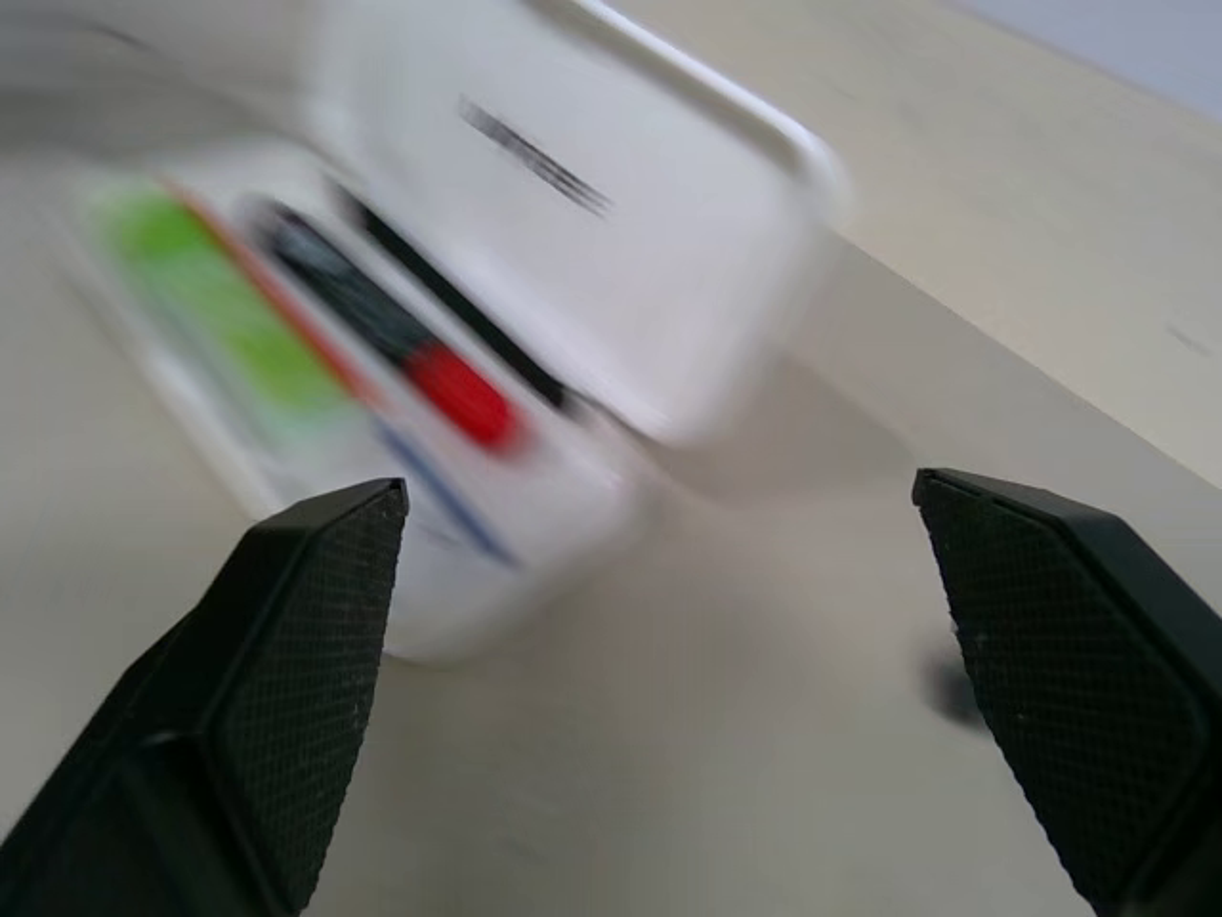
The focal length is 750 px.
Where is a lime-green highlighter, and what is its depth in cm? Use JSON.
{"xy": [197, 295], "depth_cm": 21.8}
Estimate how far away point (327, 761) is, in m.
0.072
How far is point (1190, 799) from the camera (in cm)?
5.7
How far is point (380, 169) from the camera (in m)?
0.261
